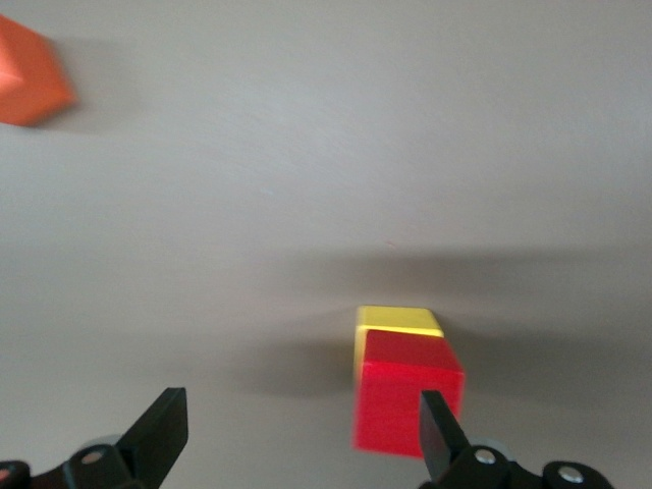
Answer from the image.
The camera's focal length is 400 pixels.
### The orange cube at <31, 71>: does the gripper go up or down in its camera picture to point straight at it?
up

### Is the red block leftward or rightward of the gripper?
right

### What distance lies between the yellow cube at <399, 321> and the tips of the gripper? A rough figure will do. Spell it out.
ten centimetres

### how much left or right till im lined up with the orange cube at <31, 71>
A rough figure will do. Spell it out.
left by eighteen centimetres

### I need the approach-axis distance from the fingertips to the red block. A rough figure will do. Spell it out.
three centimetres

